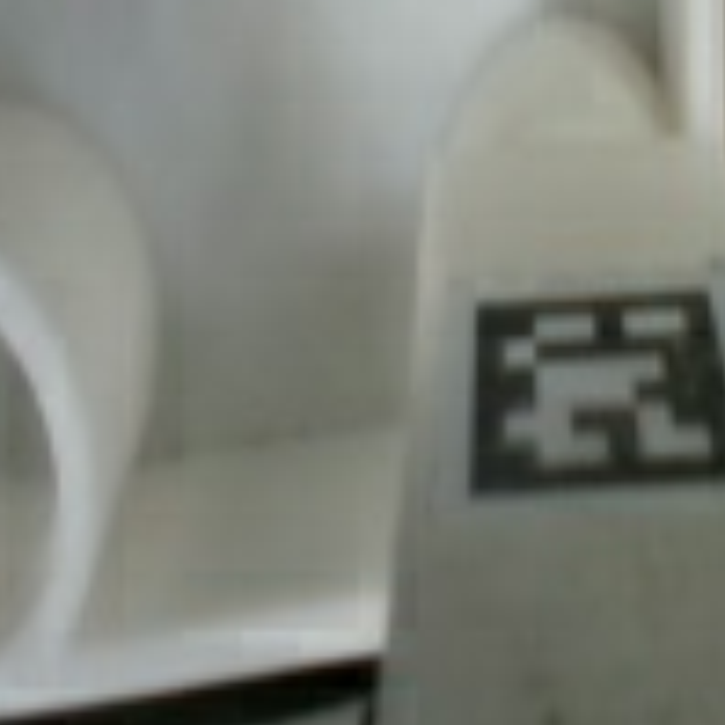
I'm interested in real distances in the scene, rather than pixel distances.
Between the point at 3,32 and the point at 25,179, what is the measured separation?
0.013 m

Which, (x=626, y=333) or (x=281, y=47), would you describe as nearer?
(x=626, y=333)

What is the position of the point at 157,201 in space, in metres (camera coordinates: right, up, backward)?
(-0.026, 0.012, -0.152)

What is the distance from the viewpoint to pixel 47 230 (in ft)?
0.452

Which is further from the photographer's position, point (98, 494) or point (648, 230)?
point (98, 494)

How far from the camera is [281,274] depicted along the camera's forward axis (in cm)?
15.2

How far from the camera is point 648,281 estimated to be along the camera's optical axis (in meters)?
0.091

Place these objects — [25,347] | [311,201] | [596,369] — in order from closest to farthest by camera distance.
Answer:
[596,369] < [25,347] < [311,201]

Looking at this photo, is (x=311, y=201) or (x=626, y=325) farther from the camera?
(x=311, y=201)

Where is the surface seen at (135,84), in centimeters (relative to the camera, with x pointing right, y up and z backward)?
(-2.8, 2.0, -14.8)

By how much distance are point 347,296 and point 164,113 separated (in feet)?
0.085

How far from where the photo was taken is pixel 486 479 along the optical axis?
0.079 metres

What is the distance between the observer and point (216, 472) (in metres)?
0.157

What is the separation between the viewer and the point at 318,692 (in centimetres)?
14.9

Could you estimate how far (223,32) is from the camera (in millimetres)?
146

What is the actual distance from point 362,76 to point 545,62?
0.024 metres

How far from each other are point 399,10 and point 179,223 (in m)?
0.032

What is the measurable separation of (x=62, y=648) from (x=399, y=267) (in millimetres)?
47

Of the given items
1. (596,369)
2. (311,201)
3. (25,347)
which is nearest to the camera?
(596,369)

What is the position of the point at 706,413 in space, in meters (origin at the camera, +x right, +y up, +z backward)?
(0.024, -0.002, -0.080)

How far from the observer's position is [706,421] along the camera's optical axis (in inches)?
3.15

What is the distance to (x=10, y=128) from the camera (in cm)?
14.7

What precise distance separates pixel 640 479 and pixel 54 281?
0.078 metres
